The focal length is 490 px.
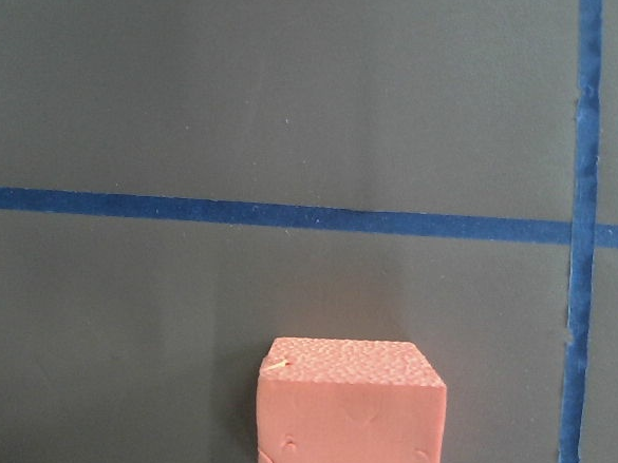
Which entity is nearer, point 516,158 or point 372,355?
point 372,355

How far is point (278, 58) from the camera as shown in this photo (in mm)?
212

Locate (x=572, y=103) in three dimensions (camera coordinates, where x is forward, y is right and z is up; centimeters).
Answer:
(20.9, 11.2, 5.5)

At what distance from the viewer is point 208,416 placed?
21.3 centimetres

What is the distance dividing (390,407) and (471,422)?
79 mm

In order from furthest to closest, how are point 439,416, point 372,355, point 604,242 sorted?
1. point 604,242
2. point 372,355
3. point 439,416

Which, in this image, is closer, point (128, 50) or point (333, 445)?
point (333, 445)

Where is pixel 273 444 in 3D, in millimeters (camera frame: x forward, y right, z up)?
(152, -11, -66)

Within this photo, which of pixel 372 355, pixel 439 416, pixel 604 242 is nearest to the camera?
pixel 439 416

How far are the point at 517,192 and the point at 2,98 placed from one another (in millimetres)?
228

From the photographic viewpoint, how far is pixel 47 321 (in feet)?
0.71

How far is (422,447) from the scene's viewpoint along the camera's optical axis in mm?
151

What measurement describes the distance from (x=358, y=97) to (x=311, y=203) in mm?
50

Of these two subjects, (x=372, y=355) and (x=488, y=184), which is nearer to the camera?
(x=372, y=355)

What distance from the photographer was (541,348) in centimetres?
21.0

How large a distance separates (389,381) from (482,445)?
0.09m

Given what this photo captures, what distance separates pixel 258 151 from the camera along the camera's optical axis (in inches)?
8.37

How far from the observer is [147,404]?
214 mm

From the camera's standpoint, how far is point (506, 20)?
210mm

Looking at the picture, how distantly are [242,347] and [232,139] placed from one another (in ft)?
0.30

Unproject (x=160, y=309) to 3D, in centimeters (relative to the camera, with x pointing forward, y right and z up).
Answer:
(21.4, -6.5, -3.4)

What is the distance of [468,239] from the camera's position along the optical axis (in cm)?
21.0

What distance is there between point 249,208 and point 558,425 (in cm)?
16.3
